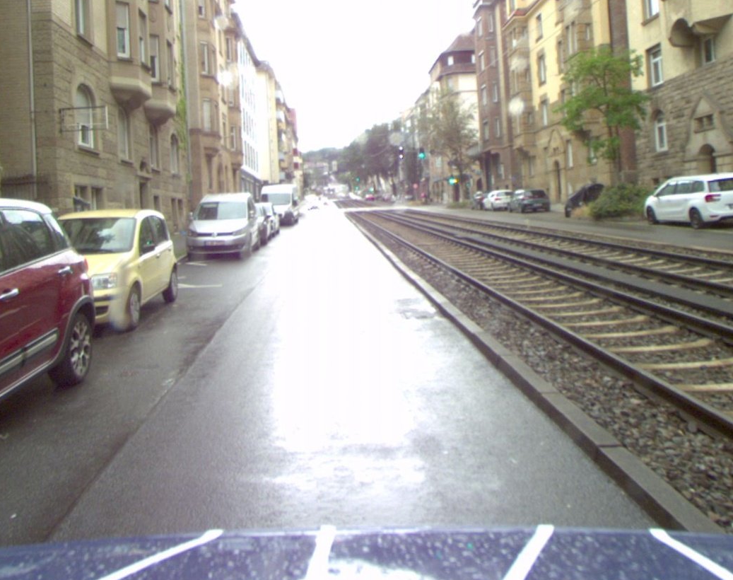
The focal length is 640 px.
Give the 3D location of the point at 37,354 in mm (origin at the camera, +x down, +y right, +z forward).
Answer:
(469, -2500, 4807)

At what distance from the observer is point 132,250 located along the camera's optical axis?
8273 millimetres

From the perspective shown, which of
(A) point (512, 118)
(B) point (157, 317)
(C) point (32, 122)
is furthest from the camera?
(A) point (512, 118)

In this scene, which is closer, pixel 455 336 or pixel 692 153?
pixel 455 336

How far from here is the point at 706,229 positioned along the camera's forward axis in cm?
2033

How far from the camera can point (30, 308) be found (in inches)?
183

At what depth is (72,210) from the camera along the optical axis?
1643cm

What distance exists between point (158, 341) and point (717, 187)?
17.9 meters

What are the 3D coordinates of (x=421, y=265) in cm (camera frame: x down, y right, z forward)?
(-65, 124, 1541)

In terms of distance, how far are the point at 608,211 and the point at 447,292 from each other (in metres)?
18.4

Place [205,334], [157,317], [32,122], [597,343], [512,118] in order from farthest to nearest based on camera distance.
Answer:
[512,118], [32,122], [157,317], [205,334], [597,343]

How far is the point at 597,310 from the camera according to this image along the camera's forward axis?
9167 mm

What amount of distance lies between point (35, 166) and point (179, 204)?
1316 centimetres

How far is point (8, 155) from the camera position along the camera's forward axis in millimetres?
15492

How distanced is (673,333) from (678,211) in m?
15.8

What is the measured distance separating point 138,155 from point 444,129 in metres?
41.0

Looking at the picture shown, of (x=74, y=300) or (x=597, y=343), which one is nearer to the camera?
(x=74, y=300)

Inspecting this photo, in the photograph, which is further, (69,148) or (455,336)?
(69,148)

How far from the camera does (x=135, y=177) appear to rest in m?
22.0

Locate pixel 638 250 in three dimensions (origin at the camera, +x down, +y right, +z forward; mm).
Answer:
(-1048, 6408, 15770)

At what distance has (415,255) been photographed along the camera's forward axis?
1760 centimetres

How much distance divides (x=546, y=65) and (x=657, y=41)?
1681 cm

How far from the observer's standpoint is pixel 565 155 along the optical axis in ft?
143
